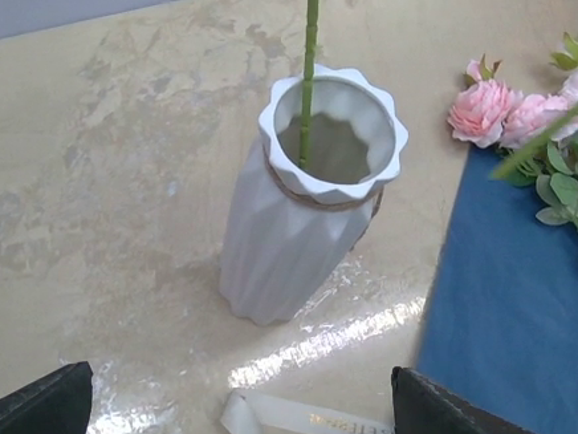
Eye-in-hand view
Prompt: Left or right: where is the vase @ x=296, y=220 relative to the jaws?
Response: right

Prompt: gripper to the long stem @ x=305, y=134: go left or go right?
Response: right

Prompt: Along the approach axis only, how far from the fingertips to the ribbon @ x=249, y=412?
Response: 4.8 in

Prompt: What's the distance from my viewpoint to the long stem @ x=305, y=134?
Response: 10.6 in

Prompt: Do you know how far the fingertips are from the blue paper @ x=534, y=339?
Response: 16.8 in

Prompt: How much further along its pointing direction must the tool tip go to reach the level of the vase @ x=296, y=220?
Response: 4.8 in

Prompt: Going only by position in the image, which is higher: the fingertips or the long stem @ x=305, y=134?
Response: the long stem @ x=305, y=134

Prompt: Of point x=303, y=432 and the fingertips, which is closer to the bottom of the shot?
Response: point x=303, y=432

